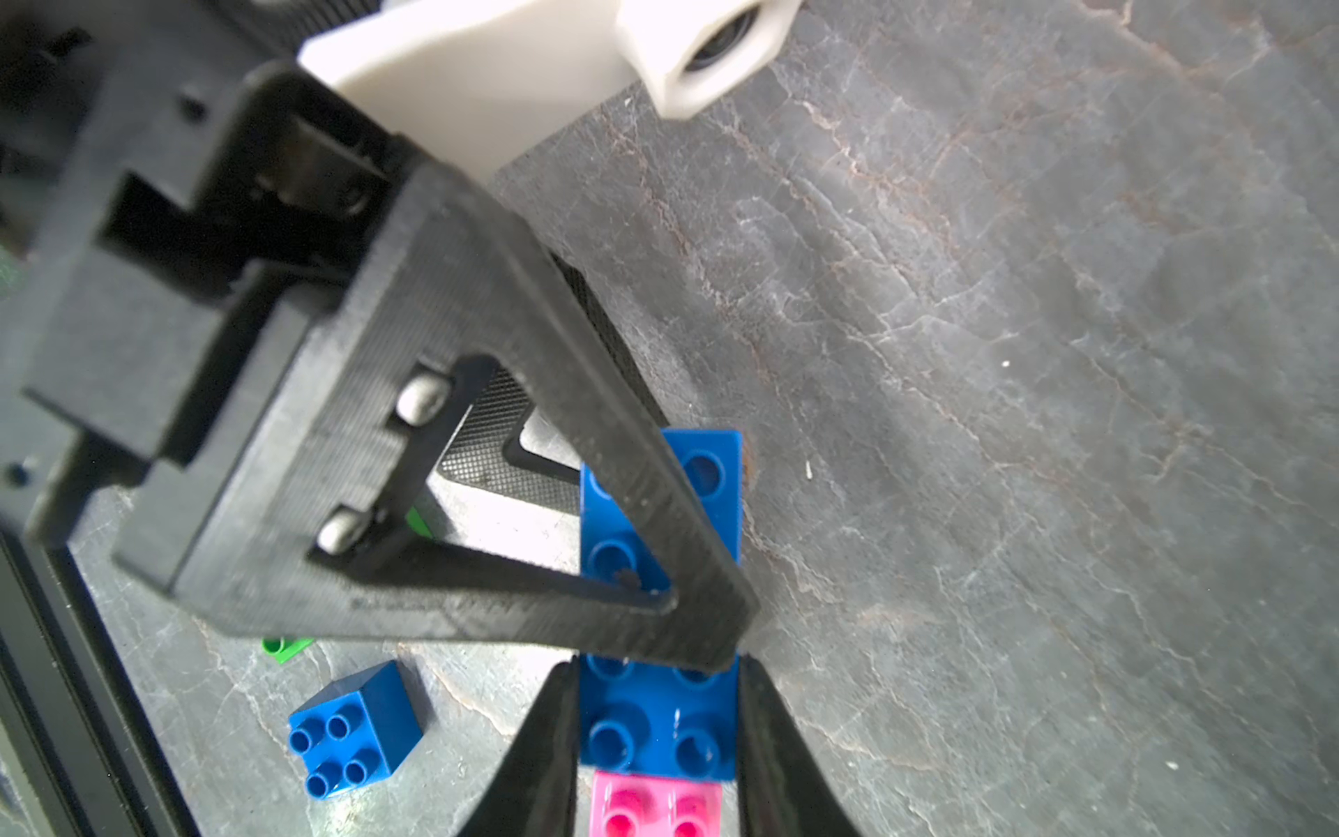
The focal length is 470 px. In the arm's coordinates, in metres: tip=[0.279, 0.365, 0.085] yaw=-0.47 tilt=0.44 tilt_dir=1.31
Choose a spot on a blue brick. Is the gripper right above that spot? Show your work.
Blue brick: pixel (660, 724)
Spot straight below the gripper: (661, 685)
Gap right in the image ≈ 0.000 m
Gap up in the image ≈ -0.003 m
Image right, in the arm's axes = (cos(yaw), sin(yaw)) = (cos(-0.47), sin(-0.47)) = (0.892, -0.453)
Image up, in the arm's axes = (-sin(yaw), cos(yaw)) = (0.453, 0.892)
Move = gap right × image right + gap up × image up = 0.000 × (0.892, -0.453) + (-0.003) × (0.453, 0.892) = (-0.001, -0.003) m
Goal = tip + move = (0.279, 0.365) + (-0.001, -0.003) = (0.278, 0.362) m
Distance to move = √((-0.001)² + (-0.003)²) = 0.003 m
Lined up (within 0.02 m)? 0.003 < 0.02, so yes
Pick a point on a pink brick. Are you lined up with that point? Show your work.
Pink brick: pixel (656, 804)
Spot straight below the gripper: (661, 685)
Gap right in the image ≈ 0.000 m
Gap up in the image ≈ -0.021 m
Image right, in the arm's axes = (cos(yaw), sin(yaw)) = (cos(-0.47), sin(-0.47)) = (0.892, -0.453)
Image up, in the arm's axes = (-sin(yaw), cos(yaw)) = (0.453, 0.892)
Move = gap right × image right + gap up × image up = 0.000 × (0.892, -0.453) + (-0.021) × (0.453, 0.892) = (-0.010, -0.019) m
Goal = tip + move = (0.279, 0.365) + (-0.010, -0.019) = (0.269, 0.346) m
Distance to move = √((-0.010)² + (-0.019)²) = 0.021 m
Lined up (within 0.02 m)? 0.021 ≥ 0.02, so no
